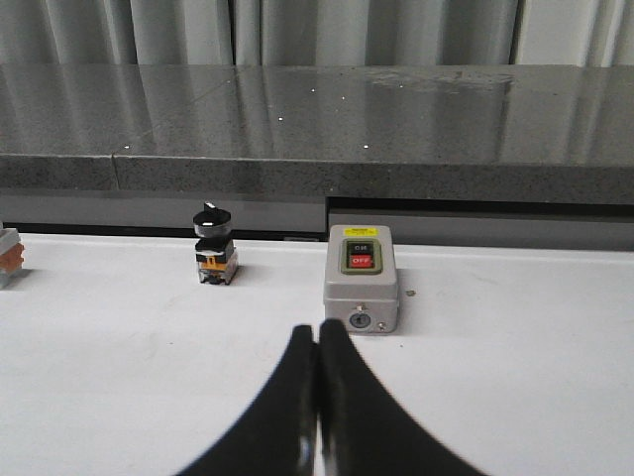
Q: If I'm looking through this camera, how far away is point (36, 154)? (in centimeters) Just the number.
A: 52.0
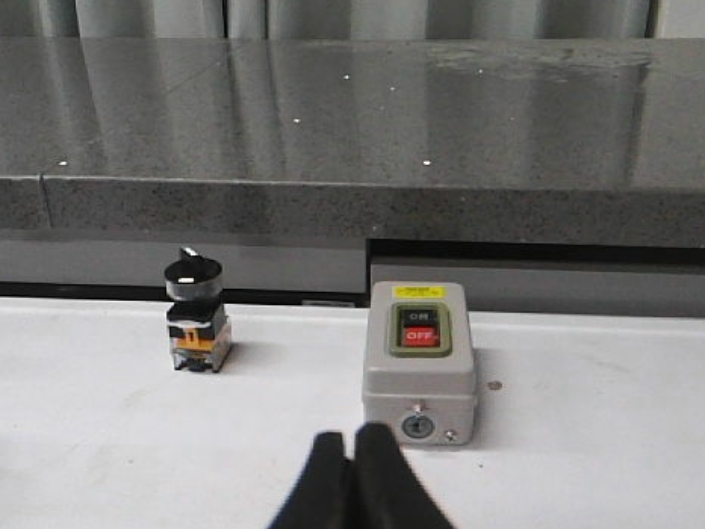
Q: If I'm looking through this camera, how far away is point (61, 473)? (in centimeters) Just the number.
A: 38.1
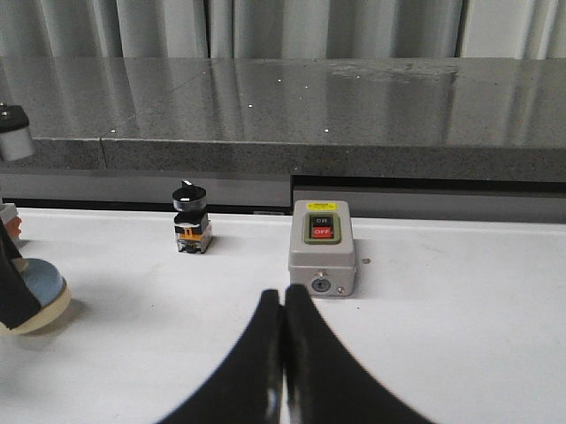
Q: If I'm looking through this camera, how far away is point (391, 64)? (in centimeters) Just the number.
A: 93.8
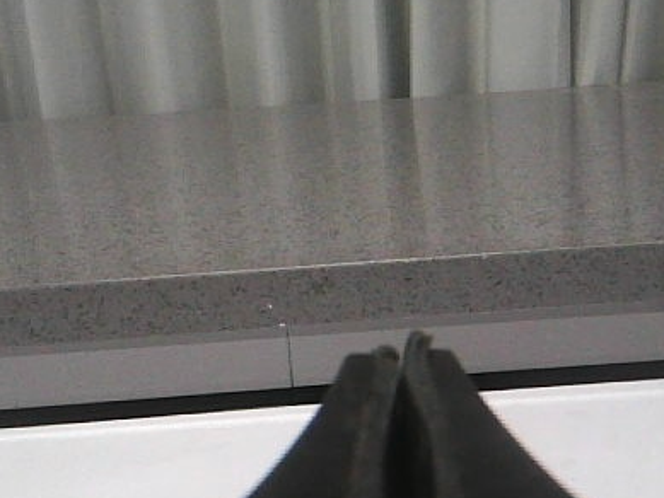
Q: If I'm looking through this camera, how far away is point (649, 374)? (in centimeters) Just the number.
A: 54.3
